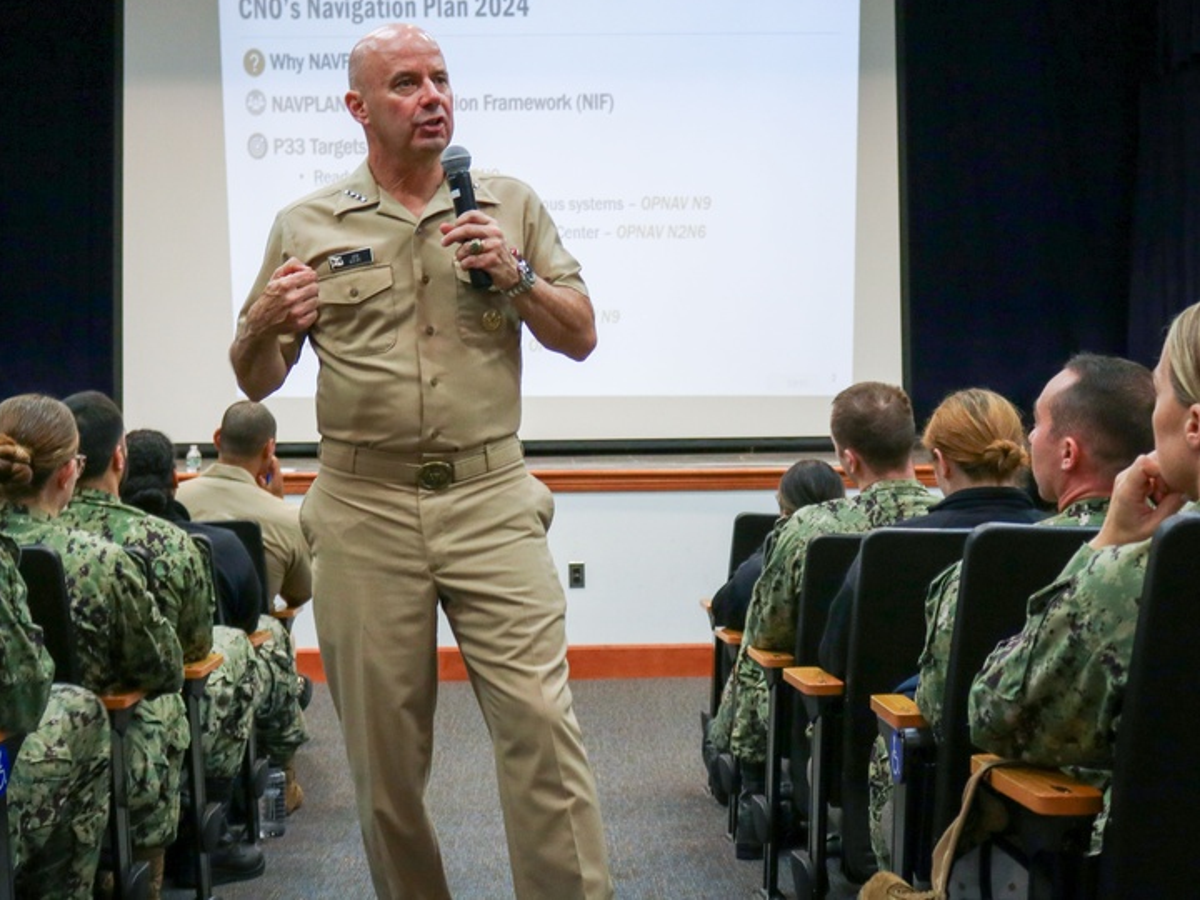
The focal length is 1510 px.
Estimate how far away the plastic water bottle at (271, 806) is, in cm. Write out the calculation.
Edges: (272, 767), (274, 838)
True span: about 17.3 cm
Span in the image = sqrt((274 - 272)^2 + (838 - 767)^2) = 71 px
Distance = focal length * true span / span in the image = 1510 * 17.3 / 71 = 367.9 cm
